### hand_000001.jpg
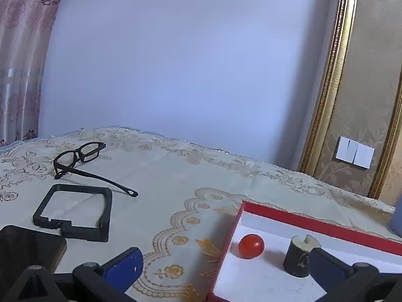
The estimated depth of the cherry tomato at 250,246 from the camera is 26.0 cm.
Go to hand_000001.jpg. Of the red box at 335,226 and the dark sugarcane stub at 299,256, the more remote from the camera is the red box.
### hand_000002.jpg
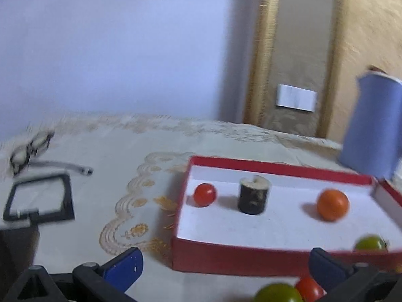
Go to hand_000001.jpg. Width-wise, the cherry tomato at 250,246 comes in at 2.8 cm.
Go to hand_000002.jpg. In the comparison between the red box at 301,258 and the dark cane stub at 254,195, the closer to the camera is the red box.
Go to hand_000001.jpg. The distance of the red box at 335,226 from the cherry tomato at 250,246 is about 13.6 cm.
